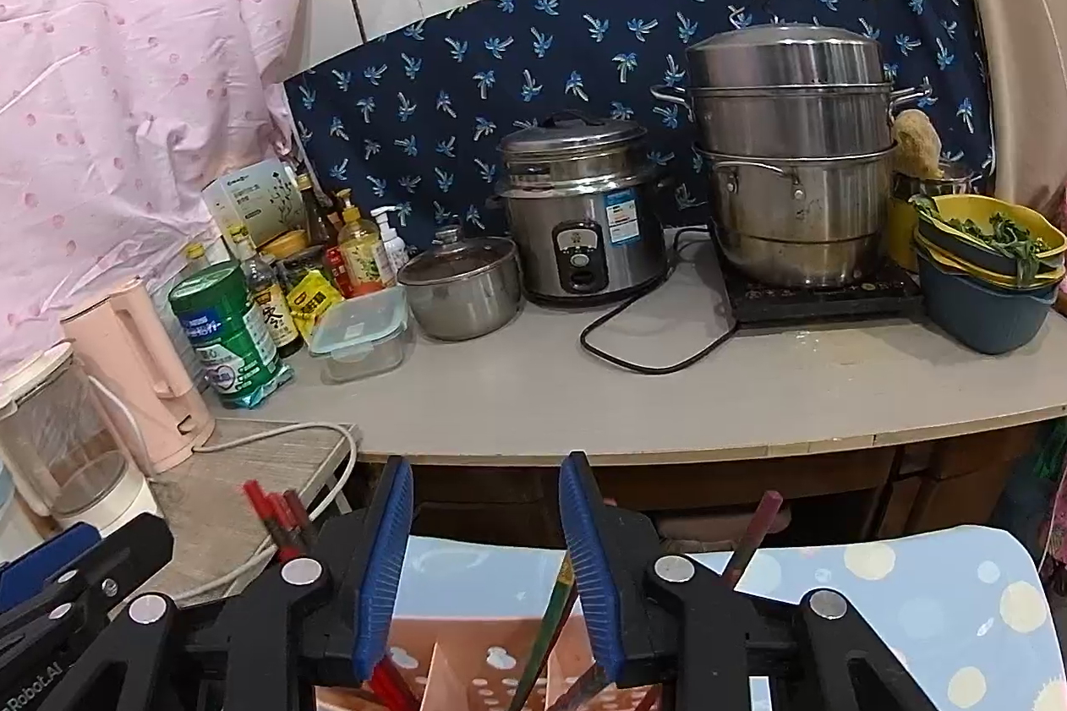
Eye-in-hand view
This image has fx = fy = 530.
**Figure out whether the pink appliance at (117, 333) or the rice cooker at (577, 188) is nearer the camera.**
pink appliance

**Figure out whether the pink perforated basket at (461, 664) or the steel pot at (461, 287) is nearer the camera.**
pink perforated basket

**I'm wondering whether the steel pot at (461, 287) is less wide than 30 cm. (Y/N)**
Y

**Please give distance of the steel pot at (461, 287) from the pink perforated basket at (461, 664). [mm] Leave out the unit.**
562

